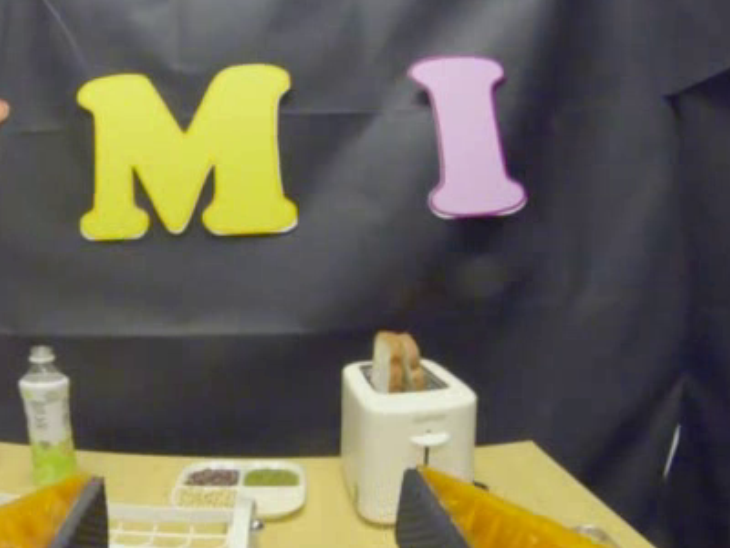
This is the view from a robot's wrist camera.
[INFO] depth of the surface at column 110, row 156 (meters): 0.85
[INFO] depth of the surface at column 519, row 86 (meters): 0.95
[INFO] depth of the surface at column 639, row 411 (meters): 0.96
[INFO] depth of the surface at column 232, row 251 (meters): 0.88
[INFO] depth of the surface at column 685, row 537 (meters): 0.88
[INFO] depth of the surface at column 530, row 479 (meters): 0.67
